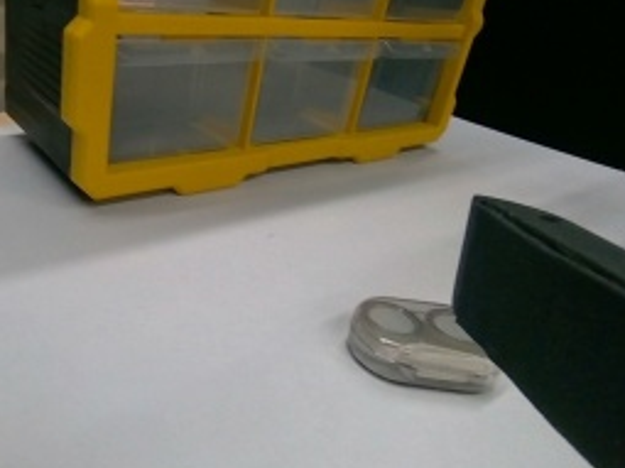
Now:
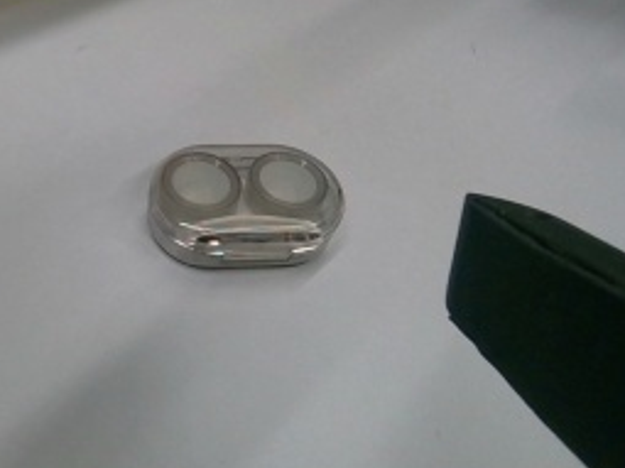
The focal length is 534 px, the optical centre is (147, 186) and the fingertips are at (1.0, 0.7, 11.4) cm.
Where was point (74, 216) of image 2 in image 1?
[291, 336]
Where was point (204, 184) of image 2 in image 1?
[393, 321]
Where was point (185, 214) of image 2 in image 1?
[383, 336]
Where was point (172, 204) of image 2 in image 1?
[373, 329]
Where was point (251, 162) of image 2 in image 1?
[426, 313]
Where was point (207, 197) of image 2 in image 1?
[398, 329]
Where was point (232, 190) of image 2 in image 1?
[415, 328]
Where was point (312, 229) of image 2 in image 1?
[485, 361]
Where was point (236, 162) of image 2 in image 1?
[415, 311]
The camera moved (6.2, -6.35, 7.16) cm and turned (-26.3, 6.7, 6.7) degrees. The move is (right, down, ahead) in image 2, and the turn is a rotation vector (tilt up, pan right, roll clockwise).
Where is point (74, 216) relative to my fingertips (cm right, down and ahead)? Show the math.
Same point in image 1: (291, 336)
Lens distortion: small
Without the rotation = (291, 336) rotated by (26.3, -6.7, -6.7) degrees = (225, 72)
Disparity in x = 225 - 74 = 151 px
Pixels from centre = 225 - 147 = 78 px
Depth = (focal length * move right - pixels from centre * move ahead) / disparity = (534 * 6.2 - 78 * 7.16) / 151 = (3310.8 - 558.48) / 151 = 2752.32 / 151 = 18.2 cm
Right of the camera = (x - centre x) * depth / focal length = (74 - 147) * 18.2 / 534 = -2.5 cm
Down from the camera = (y - centre y) * depth / focal length = (216 - 186) * 18.2 / 534 = 1.0 cm
Offset = (right, down, depth) - fingertips = (-2.5, 1.0, 18.2) - (1.0, 0.7, 11.4) = (-3.5, 0.3, 6.8) cm
Between the fingers? no
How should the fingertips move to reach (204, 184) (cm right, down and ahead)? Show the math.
Same point in image 1: (393, 321)
Lens distortion: small
Without the rotation = (393, 321) rotated by (26.3, -6.7, -6.7) degrees = (320, 46)
Disparity in y = 46 - 184 = -138 px
Pixels from centre = 46 - 186 = -140 px
Depth = (focal length * move down - pixels from centre * move ahead) / disparity = (534 * (-6.35) - (-140) * 7.16) / (-138) = (-3390.9 - (-1002.4)) / (-138) = -2388.5 / (-138) = 17.3 cm
Right of the camera = (x - centre x) * depth / focal length = (204 - 147) * 17.3 / 534 = 1.8 cm
Down from the camera = (y - centre y) * depth / focal length = (184 - 186) * 17.3 / 534 = -0.1 cm
Offset = (right, down, depth) - fingertips = (1.8, -0.1, 17.3) - (1.0, 0.7, 11.4) = (0.8, -0.8, 5.9) cm
Between the fingers? no
